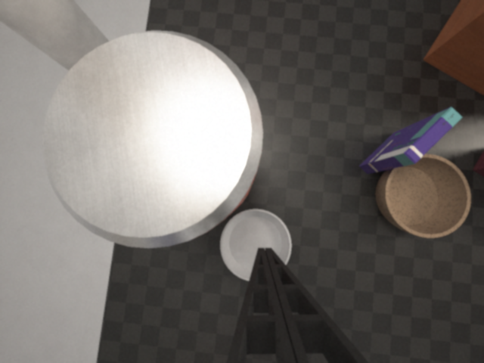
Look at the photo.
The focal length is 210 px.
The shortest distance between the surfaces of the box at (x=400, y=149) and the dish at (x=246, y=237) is 8 cm.
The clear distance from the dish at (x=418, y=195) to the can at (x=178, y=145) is 9 cm.
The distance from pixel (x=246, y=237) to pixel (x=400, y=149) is 12 cm.
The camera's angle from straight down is 5°.
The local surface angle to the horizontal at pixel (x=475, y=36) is 90°.
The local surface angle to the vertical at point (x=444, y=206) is 20°.
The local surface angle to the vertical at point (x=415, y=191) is 90°.
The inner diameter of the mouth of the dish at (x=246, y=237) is 5 cm.
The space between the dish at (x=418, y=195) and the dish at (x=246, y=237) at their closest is 7 cm.
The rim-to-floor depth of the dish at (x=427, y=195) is 2 cm.
